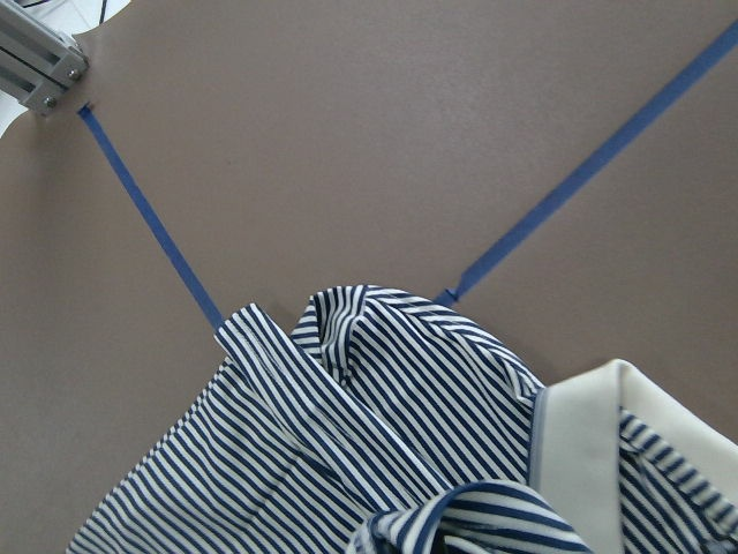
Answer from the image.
Is pixel (415,531) at a shallower depth than pixel (634,225)?
Answer: yes
Which is closest to the camera between pixel (227,224) and pixel (501,510)?
Answer: pixel (501,510)
I'd like the distance from the camera to pixel (245,291). In cm, please. Just the number.
Answer: 35.6
How distant is pixel (227,224) from pixel (245,291) in cm? Just the number.
Answer: 5.3
Who is nearer to the camera, pixel (128,251) or pixel (258,531)?
Answer: pixel (258,531)
